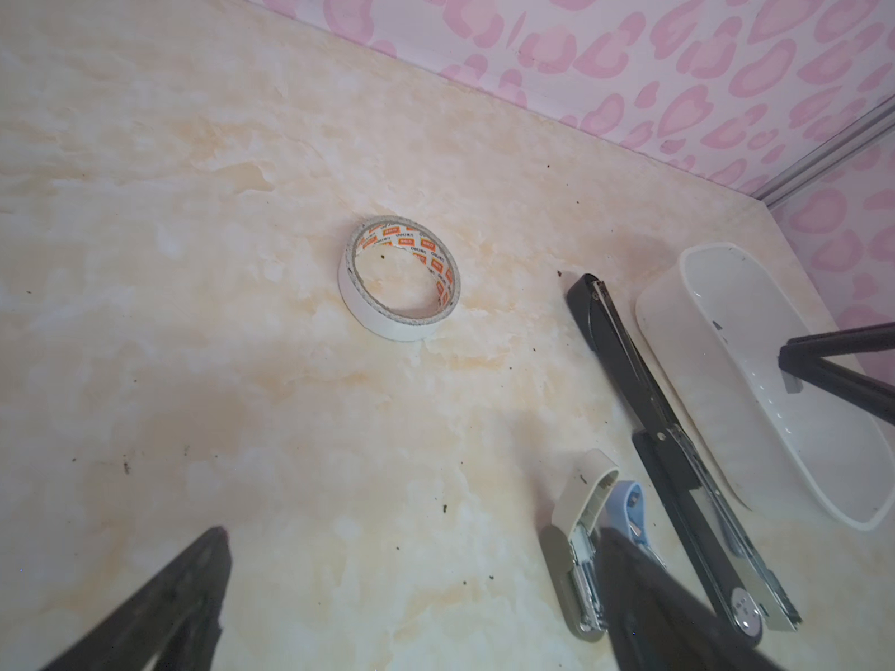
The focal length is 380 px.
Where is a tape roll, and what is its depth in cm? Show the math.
Pixel: (395, 231)
Edge pixels: (371, 331), (426, 228)
Span in the image = sqrt((426 - 371)**2 + (331 - 228)**2) = 117 px
Actual span ~ 9.3 cm
Distance from the camera = focal length * actual span / span in the image = 380 * 9.3 / 117 = 30.2 cm
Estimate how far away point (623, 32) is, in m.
0.463
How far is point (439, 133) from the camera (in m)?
0.404
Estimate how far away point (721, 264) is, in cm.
41.2
